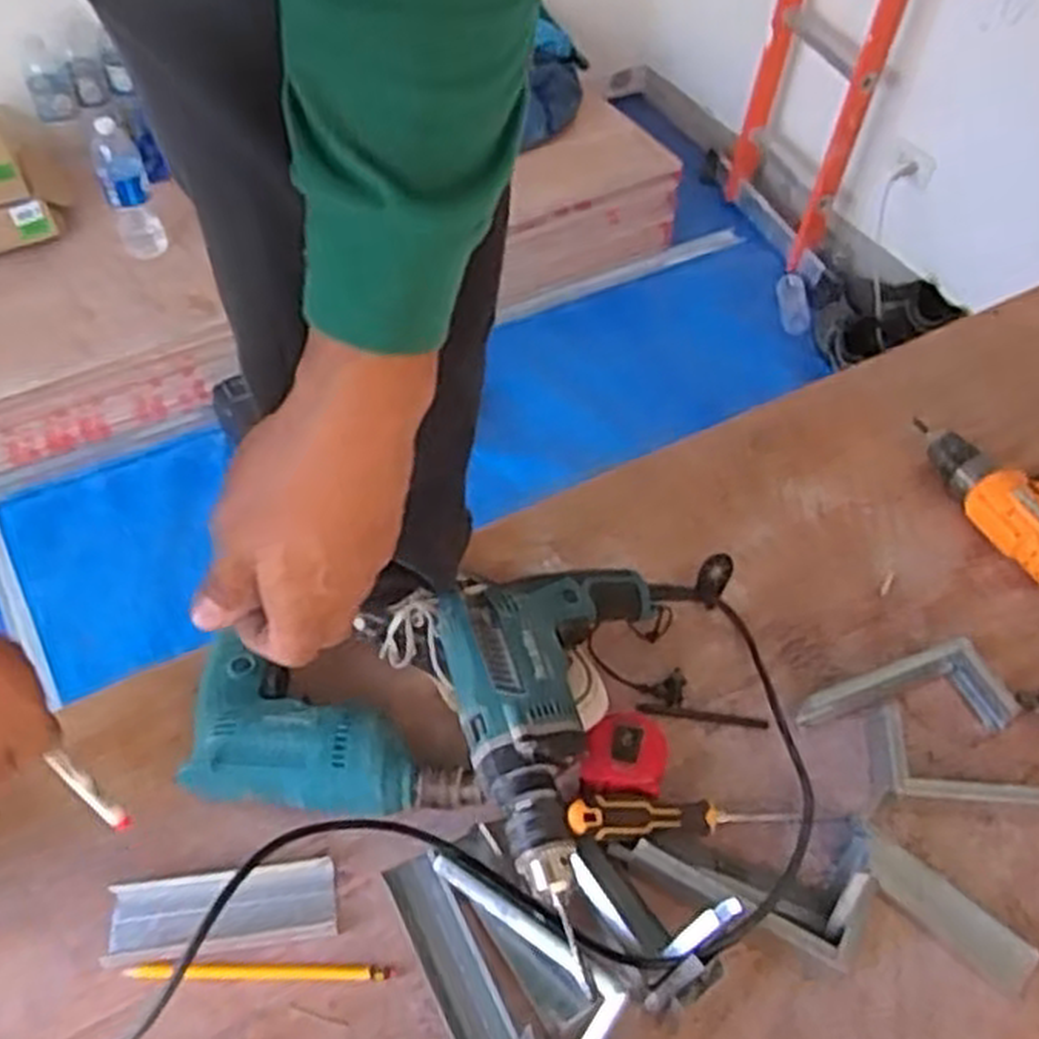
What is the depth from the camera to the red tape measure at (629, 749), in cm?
73.8
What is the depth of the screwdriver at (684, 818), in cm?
71.7
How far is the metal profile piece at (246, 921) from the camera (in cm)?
67.0
